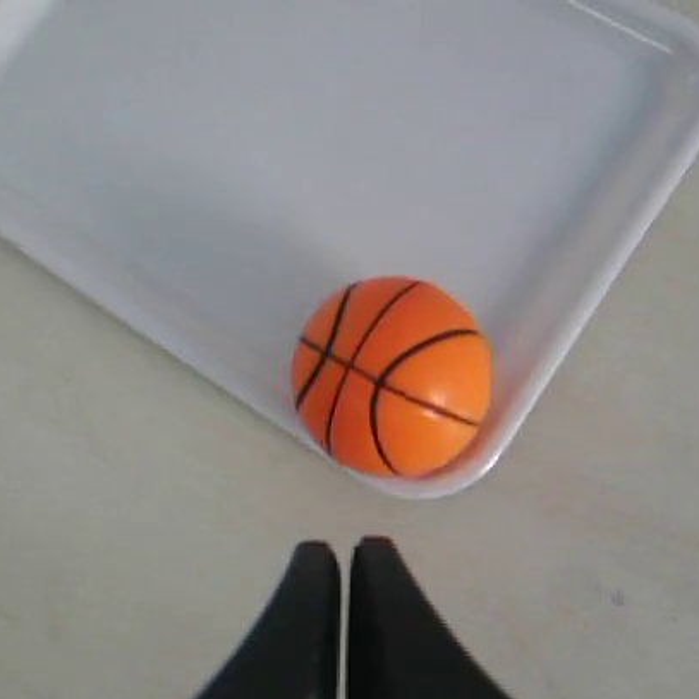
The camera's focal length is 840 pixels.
To grasp the orange ball seen at (394, 376), what opening width is needed? [cm] -> 5.6
